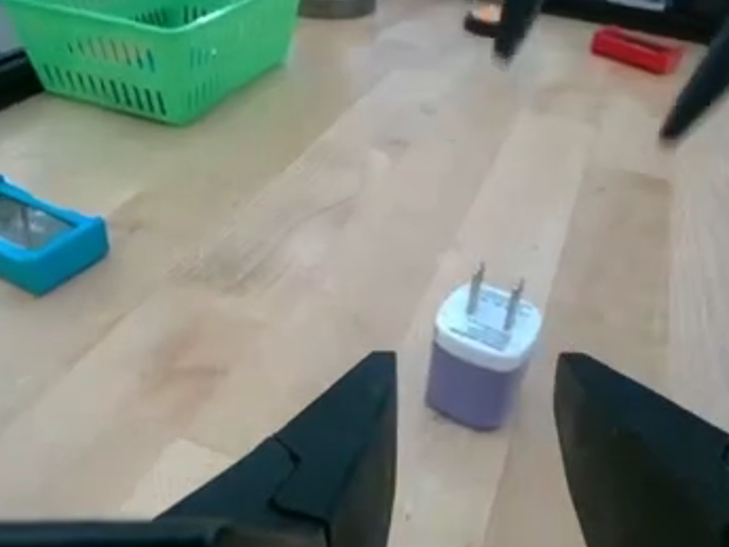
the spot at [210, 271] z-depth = 26.9 centimetres
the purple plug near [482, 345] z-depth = 19.6 centimetres
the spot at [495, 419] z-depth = 21.1 centimetres
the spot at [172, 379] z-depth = 22.3 centimetres
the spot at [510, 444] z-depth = 20.9 centimetres
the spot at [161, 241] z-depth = 28.3 centimetres
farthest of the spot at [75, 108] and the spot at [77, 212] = the spot at [75, 108]
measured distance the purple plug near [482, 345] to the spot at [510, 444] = 3.6 centimetres
